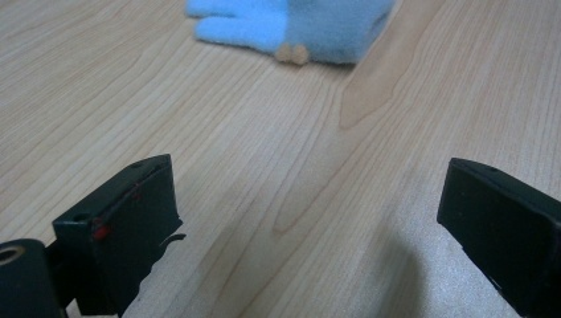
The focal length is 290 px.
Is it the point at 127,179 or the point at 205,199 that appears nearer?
the point at 127,179

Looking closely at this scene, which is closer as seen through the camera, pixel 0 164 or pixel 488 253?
pixel 488 253

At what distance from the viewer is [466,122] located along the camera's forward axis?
0.136 m

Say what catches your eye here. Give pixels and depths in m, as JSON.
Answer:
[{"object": "glove", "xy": [291, 25], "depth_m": 0.161}]

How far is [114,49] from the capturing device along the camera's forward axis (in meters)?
0.178

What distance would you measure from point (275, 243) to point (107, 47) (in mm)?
164

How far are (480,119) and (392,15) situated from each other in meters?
0.089

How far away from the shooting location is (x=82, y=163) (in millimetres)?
135

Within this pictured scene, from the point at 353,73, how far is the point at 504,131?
0.076 m

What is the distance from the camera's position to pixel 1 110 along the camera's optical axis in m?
0.156

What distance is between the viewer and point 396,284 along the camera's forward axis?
101mm

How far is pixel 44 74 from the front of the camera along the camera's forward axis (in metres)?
0.170

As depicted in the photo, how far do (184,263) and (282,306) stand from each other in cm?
4.0

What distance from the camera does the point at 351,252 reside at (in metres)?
0.108

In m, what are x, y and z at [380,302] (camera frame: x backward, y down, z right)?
(-0.098, 0.049, 0.034)

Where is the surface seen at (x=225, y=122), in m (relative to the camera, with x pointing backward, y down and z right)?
(-0.143, -0.018, -0.027)

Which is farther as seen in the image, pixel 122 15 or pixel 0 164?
pixel 122 15

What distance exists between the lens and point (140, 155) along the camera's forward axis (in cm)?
13.6
